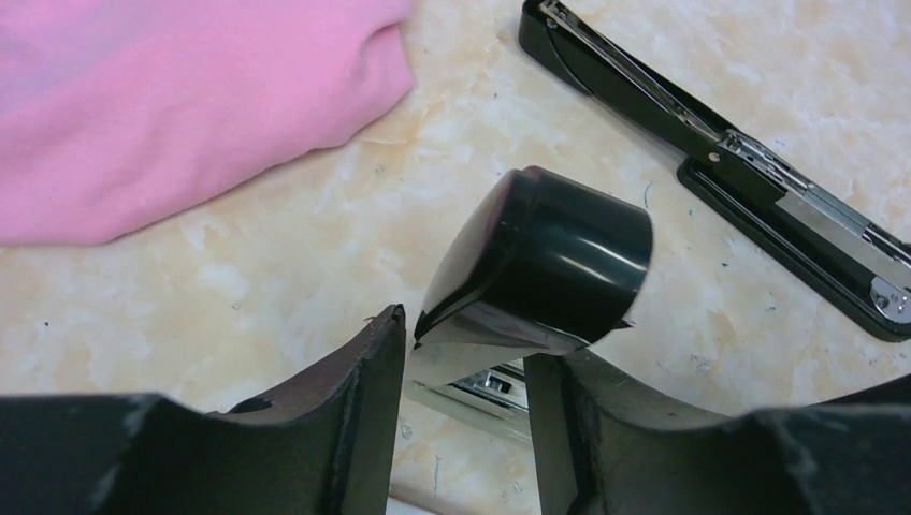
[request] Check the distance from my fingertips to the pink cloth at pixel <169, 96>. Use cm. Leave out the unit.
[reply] 17.4
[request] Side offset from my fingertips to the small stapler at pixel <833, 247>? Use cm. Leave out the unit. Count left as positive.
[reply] -20.5
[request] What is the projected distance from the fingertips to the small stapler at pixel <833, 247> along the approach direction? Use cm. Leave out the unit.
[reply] 8.7
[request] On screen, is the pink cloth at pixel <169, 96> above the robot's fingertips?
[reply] yes
